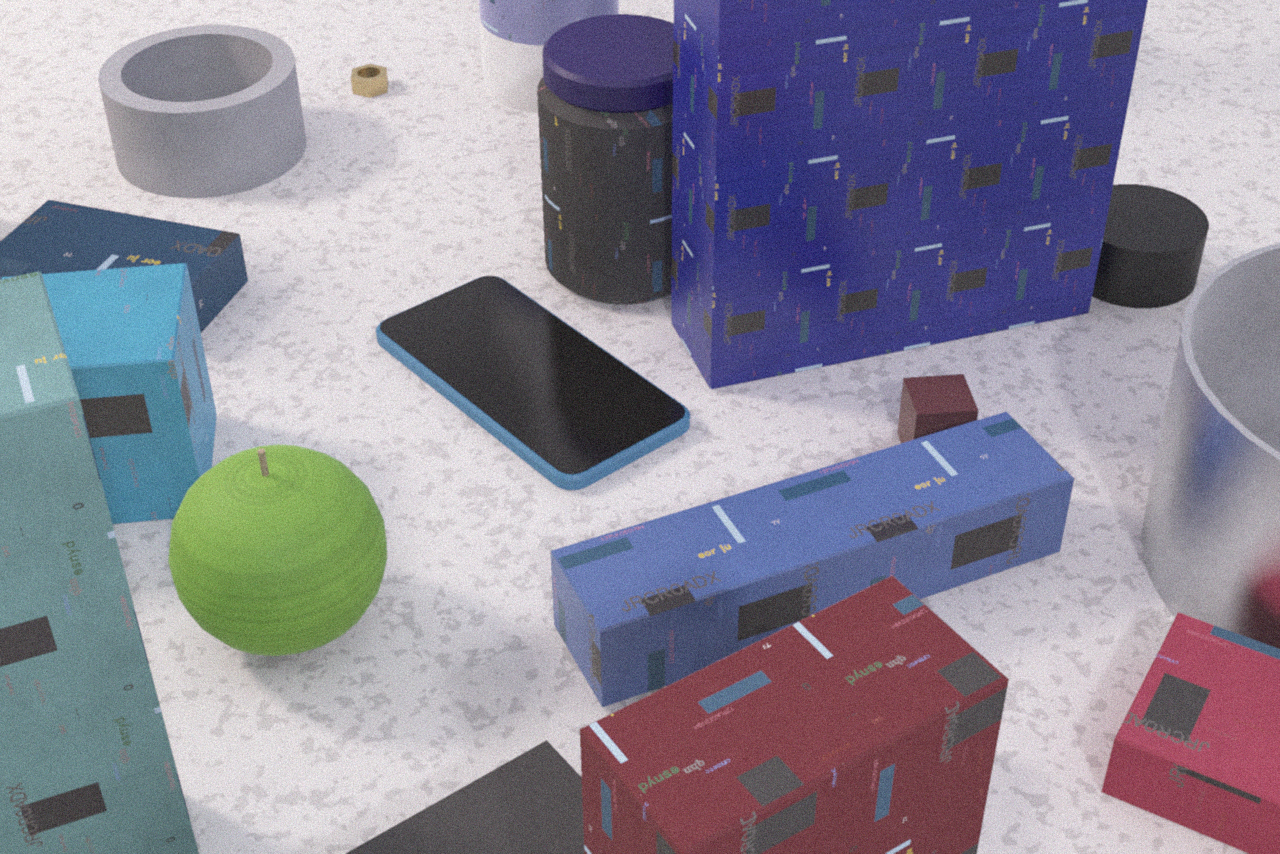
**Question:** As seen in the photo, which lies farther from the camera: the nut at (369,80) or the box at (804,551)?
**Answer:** nut

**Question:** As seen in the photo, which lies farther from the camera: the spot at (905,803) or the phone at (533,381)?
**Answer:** phone at (533,381)

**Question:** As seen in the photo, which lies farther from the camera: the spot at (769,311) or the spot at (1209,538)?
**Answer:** spot at (769,311)

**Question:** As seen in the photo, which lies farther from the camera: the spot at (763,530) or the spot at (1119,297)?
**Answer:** spot at (1119,297)

